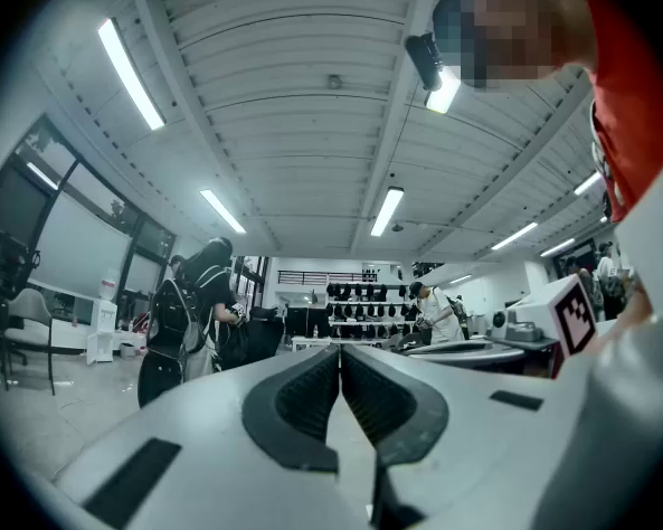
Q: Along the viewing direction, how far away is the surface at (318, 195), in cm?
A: 256.4 centimeters
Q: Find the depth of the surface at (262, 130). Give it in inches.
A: 59.4 inches
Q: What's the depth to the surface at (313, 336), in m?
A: 2.603 meters
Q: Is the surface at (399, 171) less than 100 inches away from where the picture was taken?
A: Yes
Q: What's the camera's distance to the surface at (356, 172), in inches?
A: 82.5 inches
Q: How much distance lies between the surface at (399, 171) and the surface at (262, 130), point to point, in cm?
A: 179.3 centimeters
